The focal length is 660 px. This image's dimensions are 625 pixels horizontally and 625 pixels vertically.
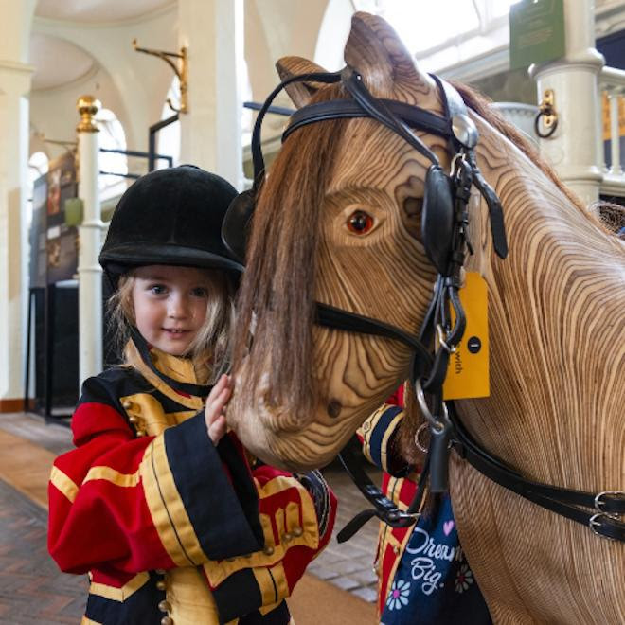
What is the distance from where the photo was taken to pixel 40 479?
4777mm

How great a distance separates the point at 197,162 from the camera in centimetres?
392

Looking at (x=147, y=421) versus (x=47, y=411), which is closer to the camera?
(x=147, y=421)

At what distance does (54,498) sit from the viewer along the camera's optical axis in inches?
40.1

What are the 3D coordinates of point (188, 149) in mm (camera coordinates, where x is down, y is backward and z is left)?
(-983, -3982, 744)

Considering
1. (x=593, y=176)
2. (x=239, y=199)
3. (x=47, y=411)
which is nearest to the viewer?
(x=239, y=199)

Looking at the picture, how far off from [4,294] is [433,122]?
8804 millimetres

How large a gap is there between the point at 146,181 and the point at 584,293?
0.88 m

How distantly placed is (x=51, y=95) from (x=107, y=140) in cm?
320

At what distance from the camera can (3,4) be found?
8.26 meters

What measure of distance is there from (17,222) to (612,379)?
29.1 ft

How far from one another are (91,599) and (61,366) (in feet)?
26.4

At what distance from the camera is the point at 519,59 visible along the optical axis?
2.71 metres

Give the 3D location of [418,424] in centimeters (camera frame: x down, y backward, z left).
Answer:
(15, -91, -15)

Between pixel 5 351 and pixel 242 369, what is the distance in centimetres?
872

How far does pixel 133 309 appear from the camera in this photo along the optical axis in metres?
1.32

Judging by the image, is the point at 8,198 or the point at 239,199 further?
the point at 8,198

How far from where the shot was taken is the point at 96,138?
6035 mm

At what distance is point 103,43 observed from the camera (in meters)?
12.4

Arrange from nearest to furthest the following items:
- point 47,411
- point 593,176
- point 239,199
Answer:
point 239,199 < point 593,176 < point 47,411

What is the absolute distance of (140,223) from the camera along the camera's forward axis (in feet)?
4.07

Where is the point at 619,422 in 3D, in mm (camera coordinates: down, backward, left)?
(114, -684, -318)

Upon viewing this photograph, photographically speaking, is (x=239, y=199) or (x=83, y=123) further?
(x=83, y=123)
